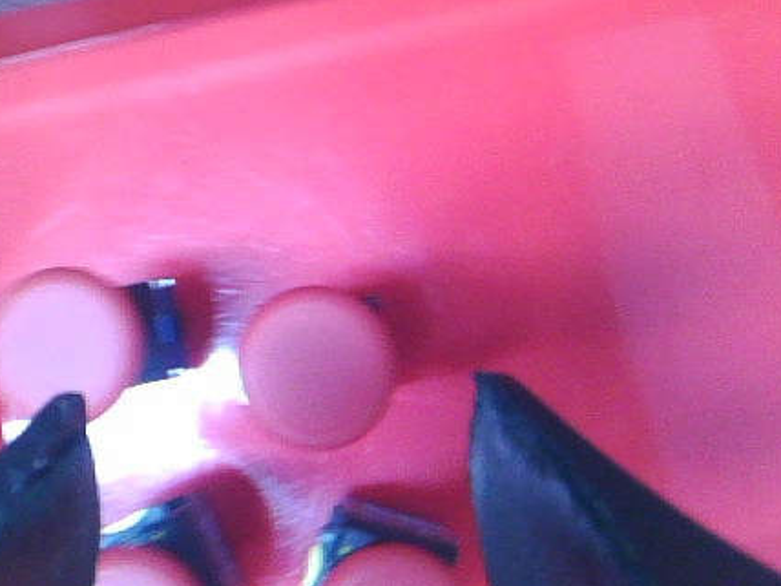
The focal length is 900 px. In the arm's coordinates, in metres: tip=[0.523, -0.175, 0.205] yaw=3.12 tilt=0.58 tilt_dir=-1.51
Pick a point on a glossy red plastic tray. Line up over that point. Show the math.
Glossy red plastic tray: pixel (573, 143)
Spot straight below the gripper: (317, 434)
Gap right in the picture ≈ 0.081 m
Gap up in the picture ≈ 0.086 m
Picture right, in the arm's axes = (cos(yaw), sin(yaw)) = (cos(3.12), sin(3.12)) = (-1.000, 0.022)
Picture up, in the arm's axes = (-sin(yaw), cos(yaw)) = (-0.022, -1.000)
Move = gap right × picture right + gap up × picture up = 0.081 × (-1.000, 0.022) + 0.086 × (-0.022, -1.000) = (-0.083, -0.084) m
Goal = tip + move = (0.523, -0.175) + (-0.083, -0.084) = (0.440, -0.259) m
Length of the move = √((-0.083)² + (-0.084)²) = 0.118 m
Already lined up (within 0.02 m)? 0.118 ≥ 0.02, so no
